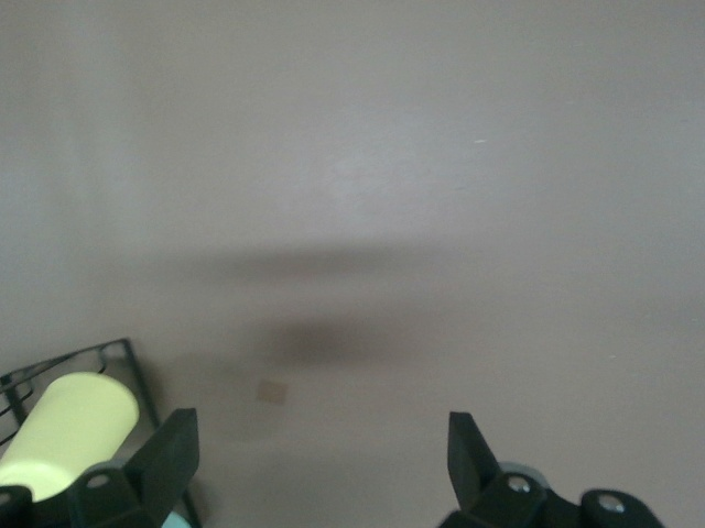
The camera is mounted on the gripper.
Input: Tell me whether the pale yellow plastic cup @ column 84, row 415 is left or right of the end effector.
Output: Left.
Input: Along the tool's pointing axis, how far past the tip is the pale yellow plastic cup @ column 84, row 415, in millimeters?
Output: 149 mm.
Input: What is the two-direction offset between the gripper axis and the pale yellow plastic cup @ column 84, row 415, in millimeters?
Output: 192 mm to the left; 70 mm down.
